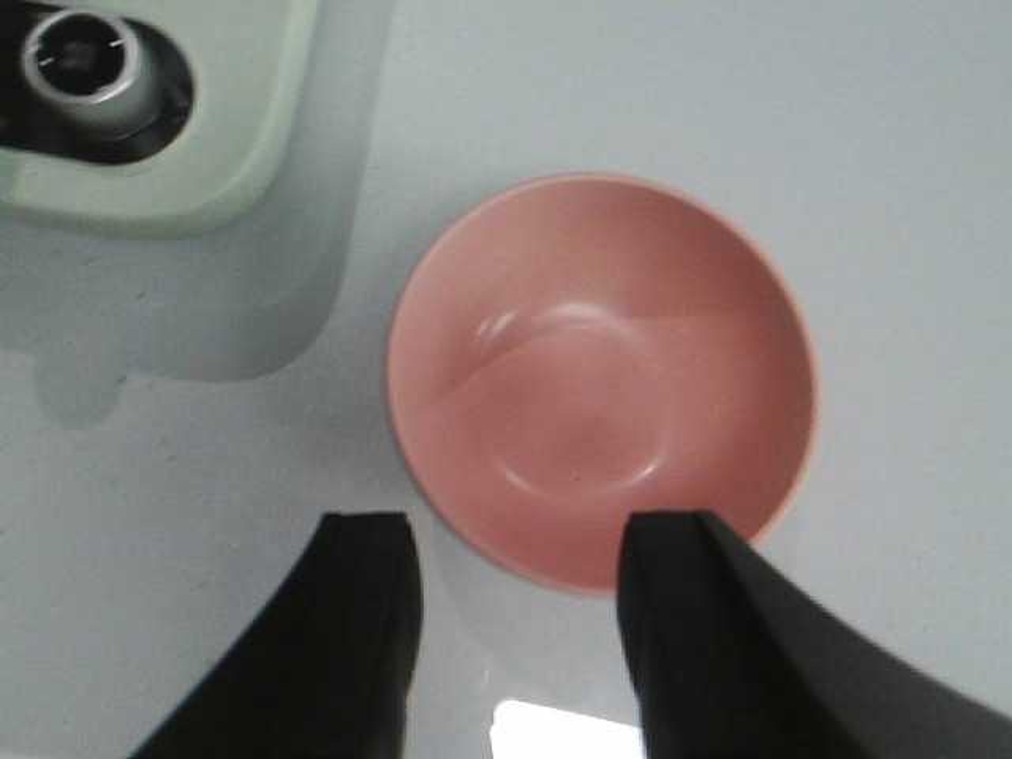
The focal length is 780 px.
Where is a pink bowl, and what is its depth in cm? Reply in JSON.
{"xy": [598, 359], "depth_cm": 28.1}
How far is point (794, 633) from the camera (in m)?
0.08
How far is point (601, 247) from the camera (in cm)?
26.2
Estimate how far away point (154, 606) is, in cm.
27.4
